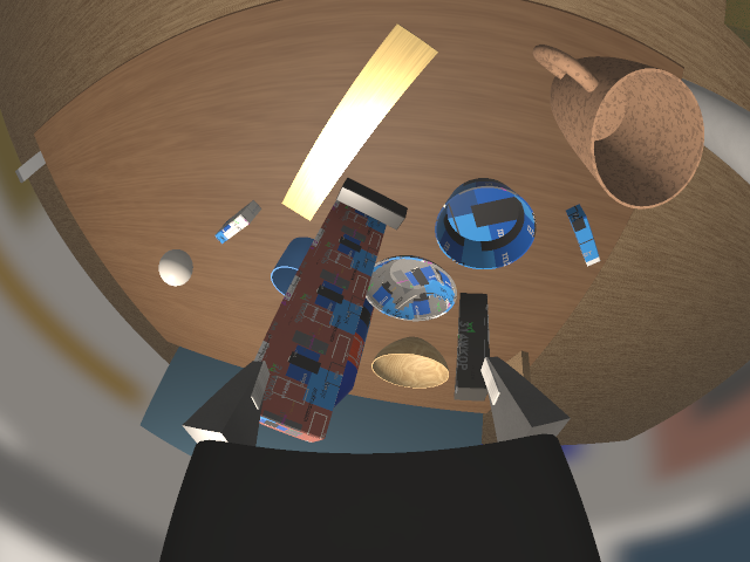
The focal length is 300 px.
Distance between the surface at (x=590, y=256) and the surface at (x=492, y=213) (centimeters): 11.0 cm
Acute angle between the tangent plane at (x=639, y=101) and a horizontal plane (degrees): 82 degrees
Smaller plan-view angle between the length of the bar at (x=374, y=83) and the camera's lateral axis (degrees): 56 degrees
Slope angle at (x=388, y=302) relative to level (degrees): 51 degrees
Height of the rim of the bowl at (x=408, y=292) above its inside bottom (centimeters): 2.8 cm
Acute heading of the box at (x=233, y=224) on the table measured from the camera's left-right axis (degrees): 33 degrees
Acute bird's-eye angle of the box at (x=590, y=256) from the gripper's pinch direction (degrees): 48 degrees
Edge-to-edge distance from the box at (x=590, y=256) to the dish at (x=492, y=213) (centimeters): 3.9 cm
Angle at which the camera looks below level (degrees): 41 degrees
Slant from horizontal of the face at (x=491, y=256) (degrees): 74 degrees
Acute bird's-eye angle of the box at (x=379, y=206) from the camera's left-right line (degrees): 25 degrees
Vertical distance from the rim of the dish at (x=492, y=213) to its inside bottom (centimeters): 2.9 cm
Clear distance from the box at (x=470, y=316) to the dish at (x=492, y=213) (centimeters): 7.1 cm
